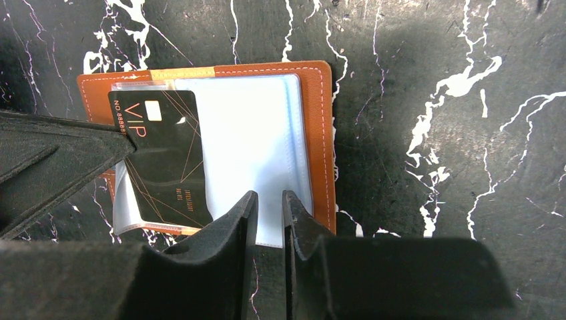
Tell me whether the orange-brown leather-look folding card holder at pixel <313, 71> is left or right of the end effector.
right
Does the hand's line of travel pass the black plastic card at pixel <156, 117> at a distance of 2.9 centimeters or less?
no
